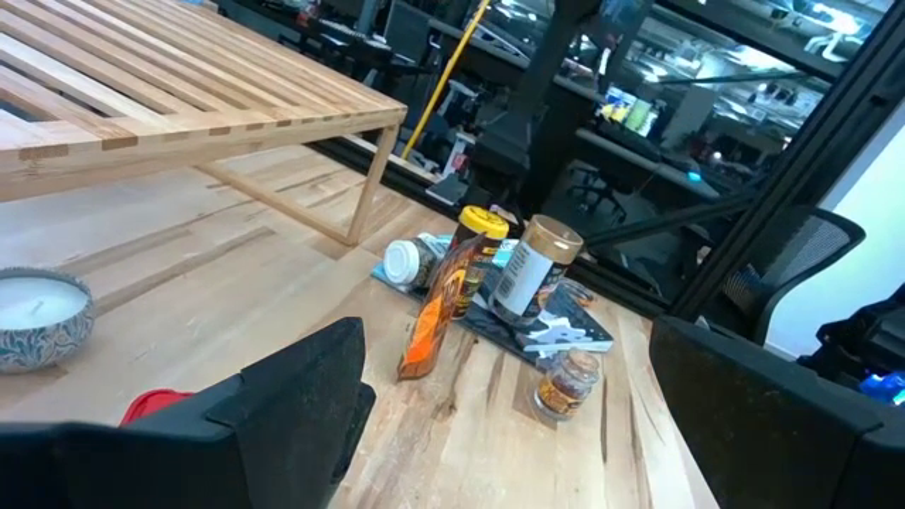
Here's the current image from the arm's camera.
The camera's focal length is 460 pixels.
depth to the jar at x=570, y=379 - 40 centimetres
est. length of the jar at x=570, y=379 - 7 centimetres
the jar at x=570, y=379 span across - 4 centimetres
